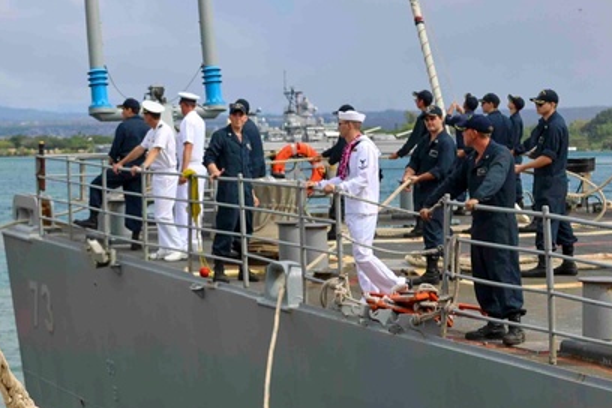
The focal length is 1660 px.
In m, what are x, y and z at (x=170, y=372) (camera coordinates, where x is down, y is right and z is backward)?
(1.32, -1.05, -12.92)

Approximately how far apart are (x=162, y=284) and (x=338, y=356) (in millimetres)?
3013

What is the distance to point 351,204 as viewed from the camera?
1202 centimetres

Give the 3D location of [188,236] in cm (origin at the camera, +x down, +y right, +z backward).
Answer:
(26, -96, -1361)

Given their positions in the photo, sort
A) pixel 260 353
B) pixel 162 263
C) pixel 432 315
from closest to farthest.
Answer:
pixel 432 315 < pixel 260 353 < pixel 162 263

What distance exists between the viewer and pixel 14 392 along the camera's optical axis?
4.04m

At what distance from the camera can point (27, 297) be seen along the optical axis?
55.0 feet

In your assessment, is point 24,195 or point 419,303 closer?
point 419,303

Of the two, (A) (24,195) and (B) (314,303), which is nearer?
(B) (314,303)

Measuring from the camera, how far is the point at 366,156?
39.6 feet

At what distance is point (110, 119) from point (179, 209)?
2097mm

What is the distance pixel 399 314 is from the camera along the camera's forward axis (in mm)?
9813

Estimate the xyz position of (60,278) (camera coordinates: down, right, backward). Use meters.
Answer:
(0.70, -2.31, -15.55)

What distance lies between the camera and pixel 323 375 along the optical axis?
10461mm

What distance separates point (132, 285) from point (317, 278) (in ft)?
8.58

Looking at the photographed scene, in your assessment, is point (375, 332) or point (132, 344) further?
point (132, 344)

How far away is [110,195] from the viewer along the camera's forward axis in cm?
1440

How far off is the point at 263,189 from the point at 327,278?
398 cm

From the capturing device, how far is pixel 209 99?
16.1m

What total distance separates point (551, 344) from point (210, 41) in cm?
883

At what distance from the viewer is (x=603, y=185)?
16.8m

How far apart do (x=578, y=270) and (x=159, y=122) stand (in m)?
3.74

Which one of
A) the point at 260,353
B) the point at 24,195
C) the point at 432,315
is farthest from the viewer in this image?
the point at 24,195
